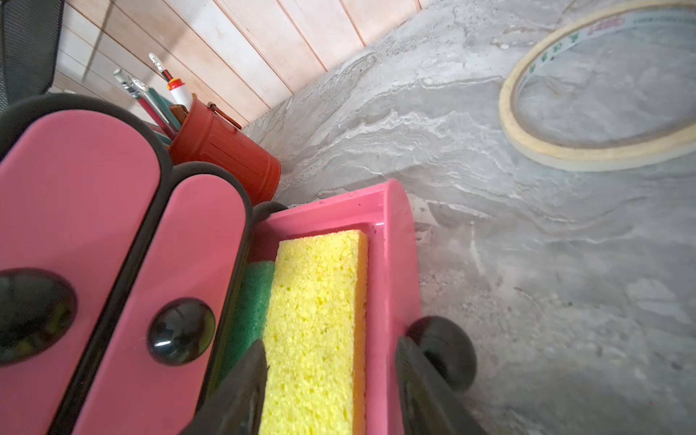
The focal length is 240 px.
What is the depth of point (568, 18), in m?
0.157
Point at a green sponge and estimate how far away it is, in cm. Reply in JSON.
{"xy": [257, 280], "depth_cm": 19.5}
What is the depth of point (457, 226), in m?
0.152
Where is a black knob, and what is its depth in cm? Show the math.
Pixel: (182, 327)
Edges: (160, 310), (201, 354)
Size in the image = √((201 − 160)² + (354 − 310)²) = 60 px
Physical size ≈ 2.9 cm
Depth = focal length × physical size / size in the image = 240 × 2.9 / 60 = 11.6 cm
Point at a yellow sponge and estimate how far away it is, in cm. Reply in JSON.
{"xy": [315, 320], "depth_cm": 16.0}
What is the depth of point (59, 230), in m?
0.106
